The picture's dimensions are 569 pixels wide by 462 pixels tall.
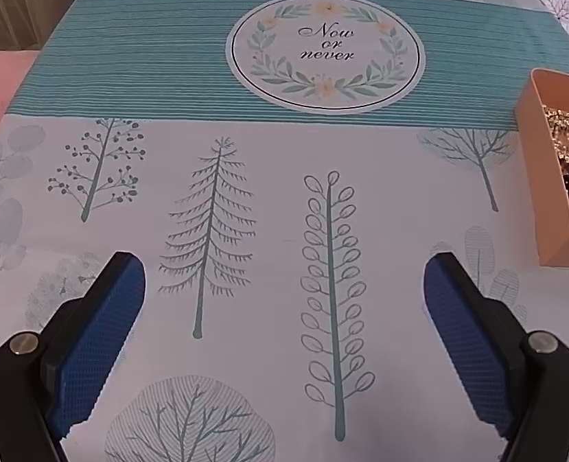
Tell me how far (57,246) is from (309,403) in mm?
211

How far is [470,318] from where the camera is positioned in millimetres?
91

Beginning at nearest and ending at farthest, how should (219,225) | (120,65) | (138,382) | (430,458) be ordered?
(430,458), (138,382), (219,225), (120,65)

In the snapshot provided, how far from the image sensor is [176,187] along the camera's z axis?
12.49 inches

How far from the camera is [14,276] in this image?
27.6cm

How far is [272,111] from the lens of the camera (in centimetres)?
35.5

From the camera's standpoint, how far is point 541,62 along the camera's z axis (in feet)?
1.285

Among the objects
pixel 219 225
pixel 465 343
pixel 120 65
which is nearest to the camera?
pixel 465 343

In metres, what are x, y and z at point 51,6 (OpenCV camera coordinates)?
(-0.748, -0.665, 1.041)

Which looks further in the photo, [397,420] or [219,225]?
[219,225]

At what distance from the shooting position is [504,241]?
28.8 cm

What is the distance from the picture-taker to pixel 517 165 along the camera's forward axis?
322mm

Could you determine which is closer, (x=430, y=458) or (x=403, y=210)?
(x=430, y=458)

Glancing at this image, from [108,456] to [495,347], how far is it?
237 mm

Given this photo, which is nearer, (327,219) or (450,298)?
(450,298)

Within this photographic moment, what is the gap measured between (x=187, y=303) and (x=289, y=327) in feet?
0.224

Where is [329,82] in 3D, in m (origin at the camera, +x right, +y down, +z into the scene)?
(0.042, -0.137, 0.372)

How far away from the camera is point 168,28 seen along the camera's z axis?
1.375 feet

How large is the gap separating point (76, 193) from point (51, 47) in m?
0.235

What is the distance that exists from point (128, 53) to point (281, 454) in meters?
0.398

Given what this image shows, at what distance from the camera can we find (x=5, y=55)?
1.967 feet

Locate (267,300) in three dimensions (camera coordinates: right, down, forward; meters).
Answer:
(-0.011, 0.046, 0.274)

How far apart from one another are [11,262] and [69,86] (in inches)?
7.82
